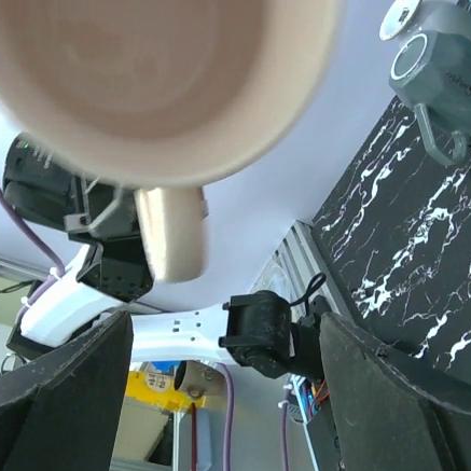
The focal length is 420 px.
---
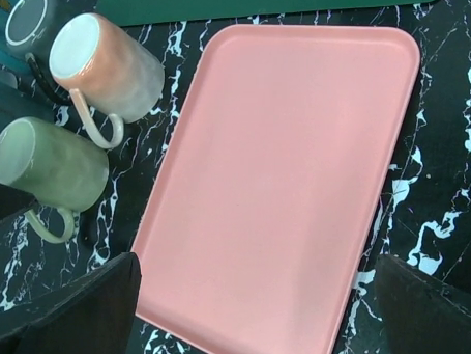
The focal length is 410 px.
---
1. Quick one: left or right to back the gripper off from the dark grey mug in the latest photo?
Right.
